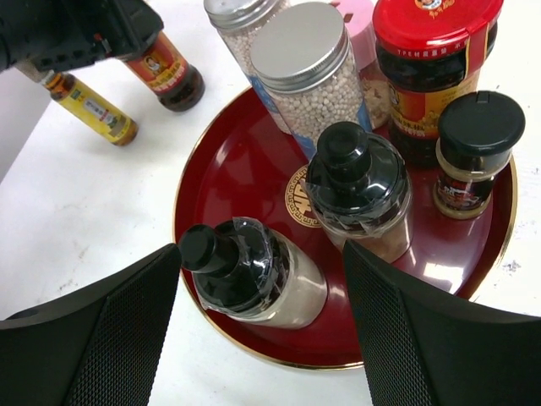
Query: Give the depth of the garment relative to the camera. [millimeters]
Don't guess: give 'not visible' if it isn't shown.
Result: not visible
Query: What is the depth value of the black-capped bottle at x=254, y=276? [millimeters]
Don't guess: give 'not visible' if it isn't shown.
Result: 186
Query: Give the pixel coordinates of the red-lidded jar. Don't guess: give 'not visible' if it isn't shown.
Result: x=435, y=59
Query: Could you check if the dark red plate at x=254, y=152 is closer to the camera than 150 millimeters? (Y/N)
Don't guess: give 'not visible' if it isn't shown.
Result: N
